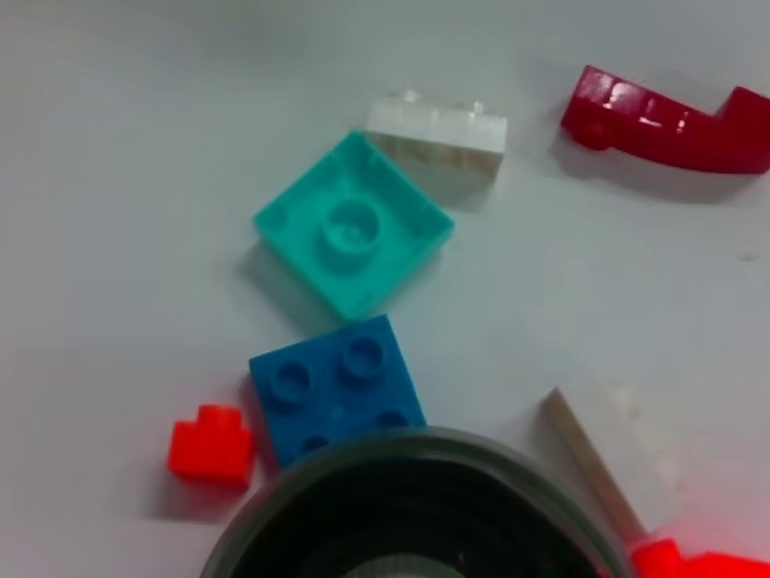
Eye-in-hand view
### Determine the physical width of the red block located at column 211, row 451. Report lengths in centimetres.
1.6

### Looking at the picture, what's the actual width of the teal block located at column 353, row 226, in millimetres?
32

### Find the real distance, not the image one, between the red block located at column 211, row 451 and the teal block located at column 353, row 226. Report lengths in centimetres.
5.6

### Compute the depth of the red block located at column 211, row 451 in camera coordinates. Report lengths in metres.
0.200

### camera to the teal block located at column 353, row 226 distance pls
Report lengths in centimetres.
22.2

